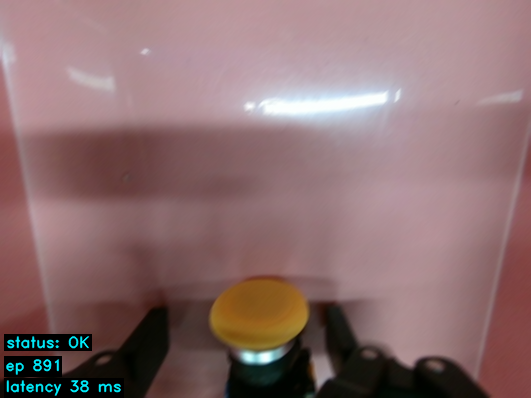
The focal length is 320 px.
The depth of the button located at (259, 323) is 12.4 centimetres.
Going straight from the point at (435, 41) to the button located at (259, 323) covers 12.9 centimetres.
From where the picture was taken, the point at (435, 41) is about 12.3 centimetres away.
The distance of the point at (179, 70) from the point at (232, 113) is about 2.6 centimetres.
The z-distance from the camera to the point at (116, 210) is 13.8 centimetres.
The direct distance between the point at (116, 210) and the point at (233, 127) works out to 6.2 centimetres.
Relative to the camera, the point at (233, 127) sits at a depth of 13.0 centimetres.
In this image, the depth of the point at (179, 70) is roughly 12.4 centimetres.
